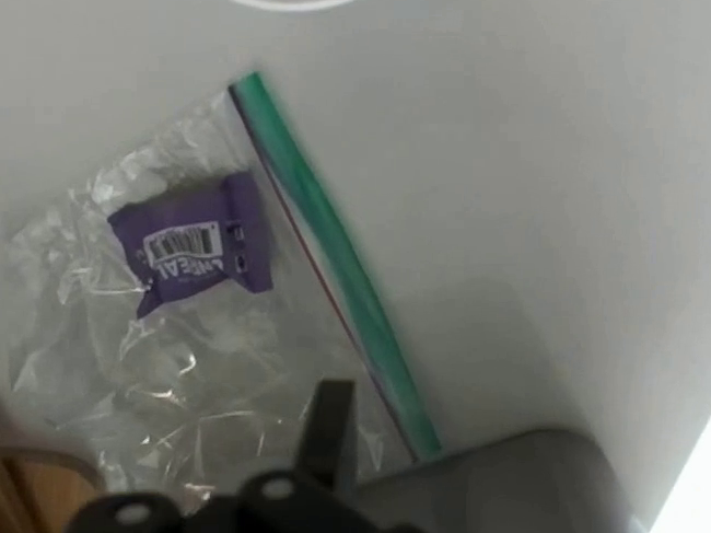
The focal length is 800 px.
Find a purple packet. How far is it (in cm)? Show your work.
Position in the image: (195, 235)
Edges: (128, 265), (266, 228)
Span in pixels = sqrt((266 - 128)^2 + (265 - 228)^2) = 143 px
True span ≈ 5.9 cm
Depth = focal length * true span / span in pixels = 800 * 5.9 / 143 = 33.0 cm
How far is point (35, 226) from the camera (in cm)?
33.5
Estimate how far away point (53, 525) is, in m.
0.373
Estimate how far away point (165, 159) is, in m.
0.329
